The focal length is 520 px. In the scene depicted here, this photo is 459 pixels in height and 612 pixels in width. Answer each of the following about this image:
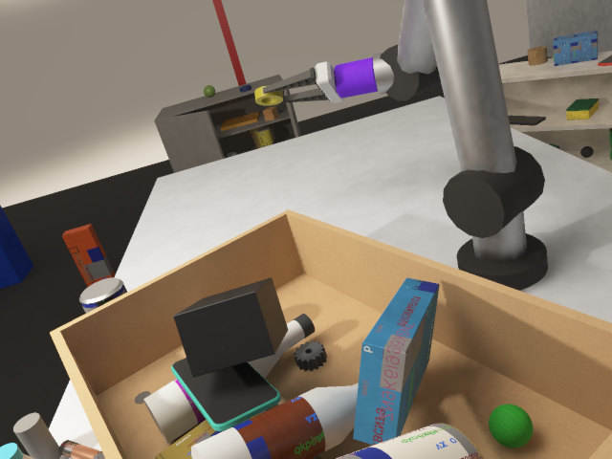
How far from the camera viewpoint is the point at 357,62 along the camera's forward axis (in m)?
0.945

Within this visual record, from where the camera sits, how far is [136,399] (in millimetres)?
718

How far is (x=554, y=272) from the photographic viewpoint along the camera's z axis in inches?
29.18

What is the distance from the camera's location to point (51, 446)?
0.650 m

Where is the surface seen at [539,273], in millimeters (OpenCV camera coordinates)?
(322, 60, 721)

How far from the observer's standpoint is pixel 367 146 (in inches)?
57.93

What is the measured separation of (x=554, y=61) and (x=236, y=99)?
147.8 cm

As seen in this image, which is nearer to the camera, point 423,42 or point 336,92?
point 423,42

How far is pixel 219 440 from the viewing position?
48.3 centimetres

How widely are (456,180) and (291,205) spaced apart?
57.9cm

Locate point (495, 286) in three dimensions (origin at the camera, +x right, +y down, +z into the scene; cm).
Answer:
(19.8, 5.9, 54.5)

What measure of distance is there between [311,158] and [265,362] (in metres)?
0.928

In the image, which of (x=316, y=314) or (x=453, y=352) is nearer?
(x=453, y=352)

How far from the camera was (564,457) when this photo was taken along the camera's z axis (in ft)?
1.585

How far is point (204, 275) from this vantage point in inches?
31.76

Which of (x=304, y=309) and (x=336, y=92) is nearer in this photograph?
(x=304, y=309)

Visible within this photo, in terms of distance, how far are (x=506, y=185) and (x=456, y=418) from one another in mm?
298

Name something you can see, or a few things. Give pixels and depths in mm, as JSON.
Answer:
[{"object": "box", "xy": [231, 327], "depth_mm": 532}, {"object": "phone", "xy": [228, 393], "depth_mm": 548}, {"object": "ball", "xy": [511, 426], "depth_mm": 488}]
